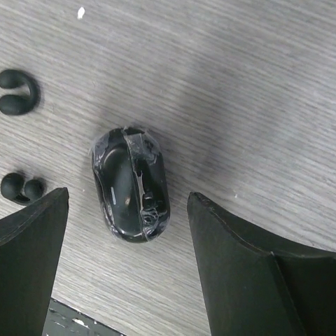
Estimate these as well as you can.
Q1. Q: how far are the fingertips from the glossy black oval charging case near 129,183? Report lengths in centimetres. No need to be exact. Don't use digits.
A1. Three centimetres.

